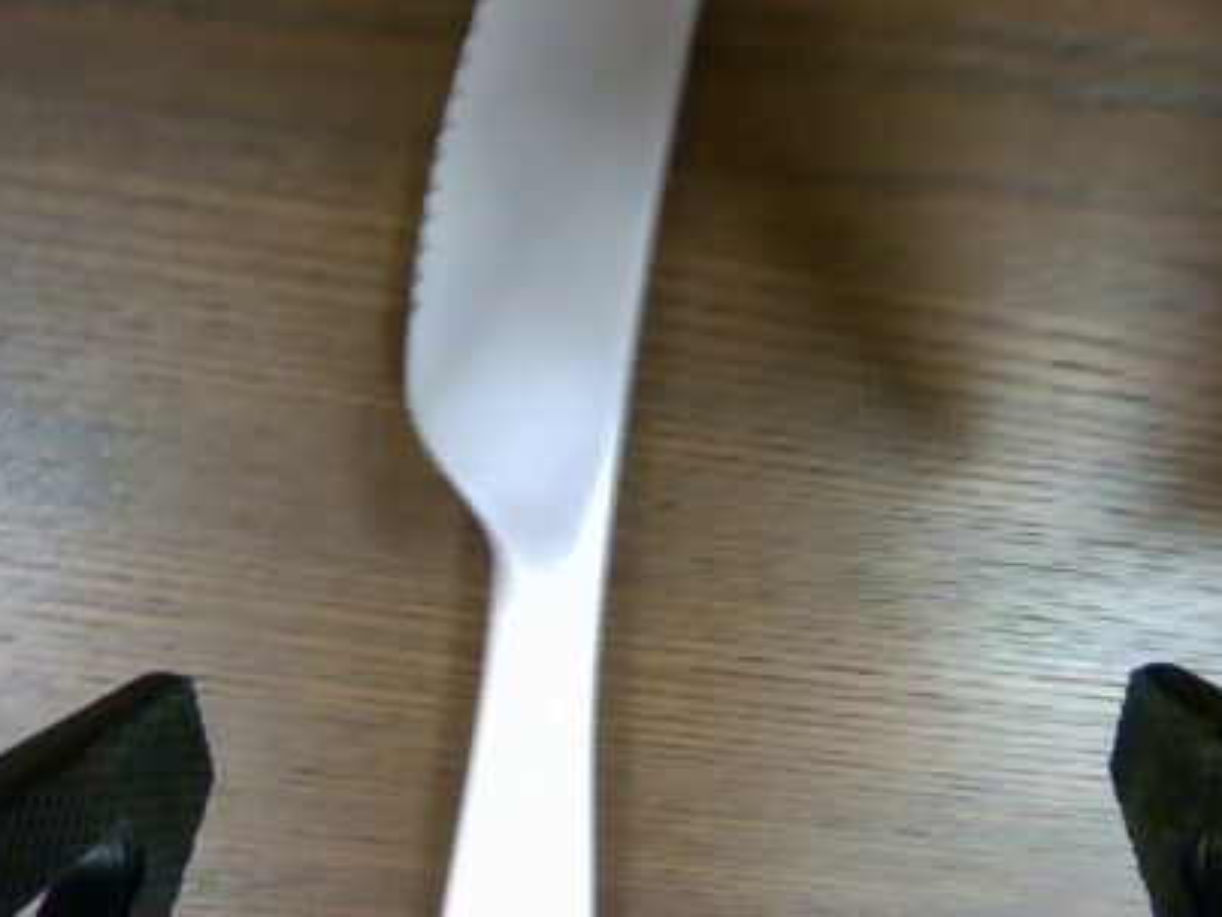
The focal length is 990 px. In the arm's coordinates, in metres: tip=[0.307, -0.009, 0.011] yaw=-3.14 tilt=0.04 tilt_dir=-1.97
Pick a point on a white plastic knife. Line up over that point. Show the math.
White plastic knife: at (555, 146)
Where the gripper would land: (658, 581)
Gap right in the picture ≈ -0.010 m
Gap up in the picture ≈ 0.051 m
Picture right, in the arm's axes = (cos(yaw), sin(yaw)) = (cos(-3.14), sin(-3.14)) = (-1.000, -0.002)
Picture up, in the arm's axes = (-sin(yaw), cos(yaw)) = (0.002, -1.000)
Move = gap right × picture right + gap up × picture up = -0.010 × (-1.000, -0.002) + 0.051 × (0.002, -1.000) = (0.010, -0.051) m
Target = tip + move = (0.307, -0.009) + (0.010, -0.051) = (0.317, -0.060) m
Distance to move = √(0.010² + (-0.051)²) = 0.052 m
Lined up before moving (within 0.02 m)? 0.052 ≥ 0.02, so no
